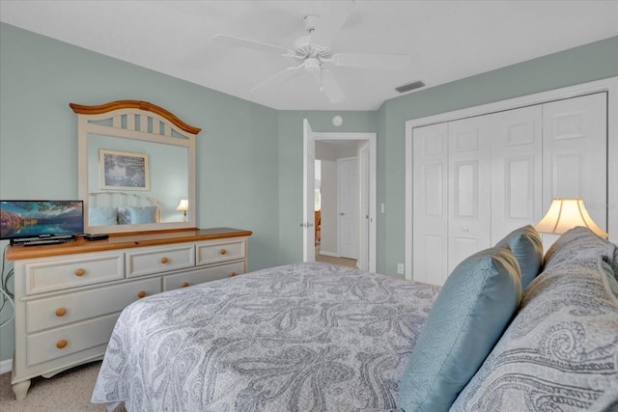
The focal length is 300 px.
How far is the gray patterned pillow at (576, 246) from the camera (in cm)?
102.8
